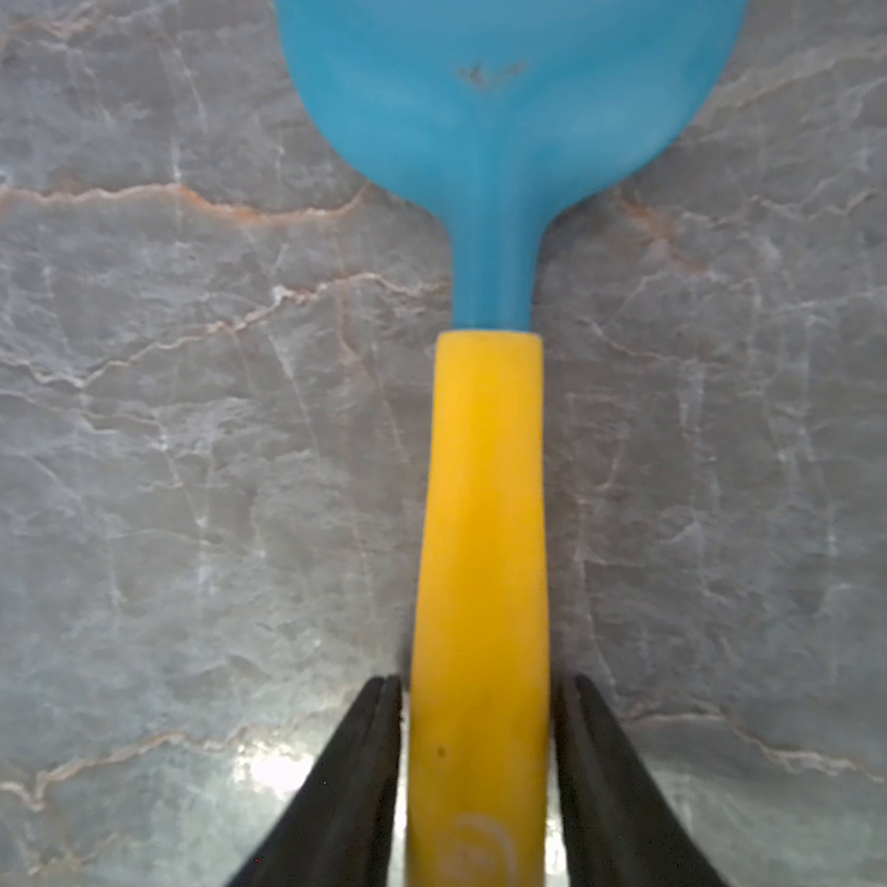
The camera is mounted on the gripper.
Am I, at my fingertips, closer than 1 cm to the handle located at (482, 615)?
No.
